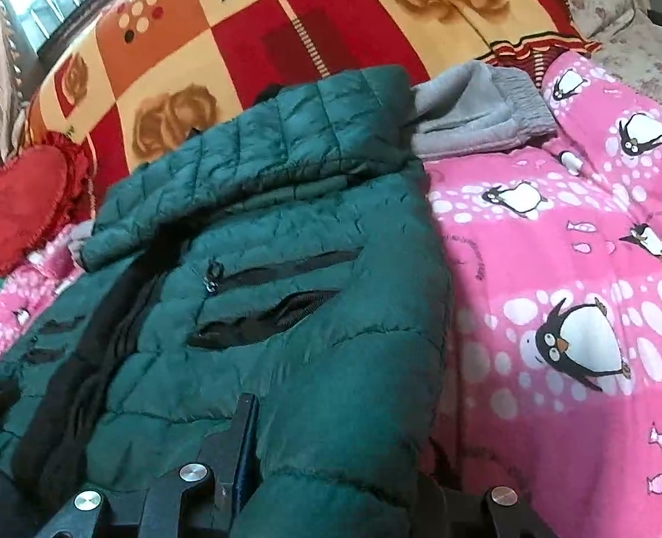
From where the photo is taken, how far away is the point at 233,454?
82 mm

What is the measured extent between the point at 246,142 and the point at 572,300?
0.319 meters

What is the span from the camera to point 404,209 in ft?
0.757

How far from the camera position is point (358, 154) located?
11.88 inches

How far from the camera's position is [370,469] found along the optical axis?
0.221ft

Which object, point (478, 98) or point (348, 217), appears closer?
point (348, 217)

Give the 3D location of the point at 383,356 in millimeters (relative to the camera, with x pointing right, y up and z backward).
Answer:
(16, -25, -100)

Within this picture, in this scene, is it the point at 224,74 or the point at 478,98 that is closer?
the point at 478,98

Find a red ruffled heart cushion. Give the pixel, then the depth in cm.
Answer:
(4, 206), 55.7 cm

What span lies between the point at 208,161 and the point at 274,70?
0.788 feet

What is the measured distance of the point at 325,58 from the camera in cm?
46.1

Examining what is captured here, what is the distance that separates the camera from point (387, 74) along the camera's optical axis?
1.107ft

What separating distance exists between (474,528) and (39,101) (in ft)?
3.593

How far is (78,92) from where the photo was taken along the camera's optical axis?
58.3cm

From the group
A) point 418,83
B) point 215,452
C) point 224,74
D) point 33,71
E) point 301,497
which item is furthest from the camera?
point 33,71

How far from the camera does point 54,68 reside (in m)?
0.588

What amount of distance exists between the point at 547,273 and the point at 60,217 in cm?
86.4

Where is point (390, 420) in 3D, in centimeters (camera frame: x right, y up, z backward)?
(1.6, -3.7, -8.1)
